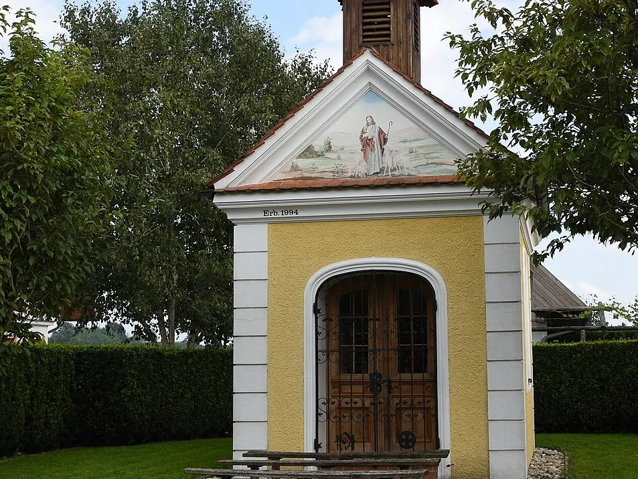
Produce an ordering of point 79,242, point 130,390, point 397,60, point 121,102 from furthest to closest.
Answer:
1. point 121,102
2. point 130,390
3. point 397,60
4. point 79,242

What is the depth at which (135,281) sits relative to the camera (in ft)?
82.9

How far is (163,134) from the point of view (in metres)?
24.9

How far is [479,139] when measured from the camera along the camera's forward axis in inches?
536

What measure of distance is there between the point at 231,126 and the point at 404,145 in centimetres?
1384

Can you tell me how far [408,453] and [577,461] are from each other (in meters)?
5.05

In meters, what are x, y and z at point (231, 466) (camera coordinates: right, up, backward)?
(-1.03, -2.70, -12.37)

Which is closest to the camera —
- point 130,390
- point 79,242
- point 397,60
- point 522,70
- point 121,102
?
point 522,70

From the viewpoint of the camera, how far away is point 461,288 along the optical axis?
1320 centimetres

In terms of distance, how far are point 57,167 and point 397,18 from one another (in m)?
6.00

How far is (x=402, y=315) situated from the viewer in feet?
46.2

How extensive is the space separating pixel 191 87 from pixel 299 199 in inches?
574

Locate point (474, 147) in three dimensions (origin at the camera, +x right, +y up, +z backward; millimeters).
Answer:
(2105, 1247, -13631)

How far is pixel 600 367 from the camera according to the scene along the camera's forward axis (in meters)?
21.5

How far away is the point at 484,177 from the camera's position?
11393 mm

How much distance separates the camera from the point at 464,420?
43.0 ft

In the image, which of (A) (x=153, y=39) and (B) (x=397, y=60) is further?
(A) (x=153, y=39)

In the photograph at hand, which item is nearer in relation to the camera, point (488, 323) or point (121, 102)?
point (488, 323)

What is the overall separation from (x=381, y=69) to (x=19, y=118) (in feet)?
16.6

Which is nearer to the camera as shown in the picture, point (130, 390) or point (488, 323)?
point (488, 323)

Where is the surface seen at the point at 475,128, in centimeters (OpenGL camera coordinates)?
(213, 151, -1371)

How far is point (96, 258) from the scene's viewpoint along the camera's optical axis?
13.3 meters

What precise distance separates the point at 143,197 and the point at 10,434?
7783mm
